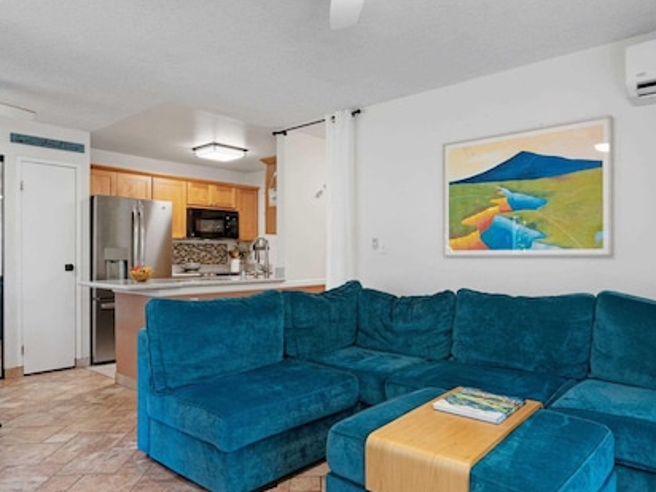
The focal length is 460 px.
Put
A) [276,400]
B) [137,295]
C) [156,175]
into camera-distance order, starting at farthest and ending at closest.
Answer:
[156,175] > [137,295] > [276,400]

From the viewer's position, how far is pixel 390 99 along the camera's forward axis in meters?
3.86

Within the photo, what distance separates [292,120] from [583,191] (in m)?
2.74

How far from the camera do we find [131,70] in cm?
342

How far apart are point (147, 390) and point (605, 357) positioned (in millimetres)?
2429

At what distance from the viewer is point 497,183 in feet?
10.3

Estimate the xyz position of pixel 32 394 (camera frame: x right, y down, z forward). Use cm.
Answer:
(-242, 124, 408)

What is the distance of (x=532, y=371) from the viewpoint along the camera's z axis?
2.42 m

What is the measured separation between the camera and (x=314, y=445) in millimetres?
2400

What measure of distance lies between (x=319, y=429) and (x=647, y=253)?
2142 mm

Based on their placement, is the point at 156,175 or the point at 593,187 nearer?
the point at 593,187

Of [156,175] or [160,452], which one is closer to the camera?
[160,452]

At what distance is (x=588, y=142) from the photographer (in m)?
2.74

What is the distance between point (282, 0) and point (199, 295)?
2482 millimetres

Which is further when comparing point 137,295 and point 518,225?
point 137,295

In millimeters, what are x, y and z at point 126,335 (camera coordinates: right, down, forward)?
(-1728, 790, 4223)

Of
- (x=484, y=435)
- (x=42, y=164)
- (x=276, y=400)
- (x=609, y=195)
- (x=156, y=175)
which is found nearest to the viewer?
(x=484, y=435)

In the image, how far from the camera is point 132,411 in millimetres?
3520

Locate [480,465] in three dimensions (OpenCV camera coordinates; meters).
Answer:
(0.48, 0.69, 1.36)

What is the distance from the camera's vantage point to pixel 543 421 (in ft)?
5.48

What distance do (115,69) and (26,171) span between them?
2.06 m

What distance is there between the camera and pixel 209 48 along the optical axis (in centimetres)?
300

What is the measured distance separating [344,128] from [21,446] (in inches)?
126
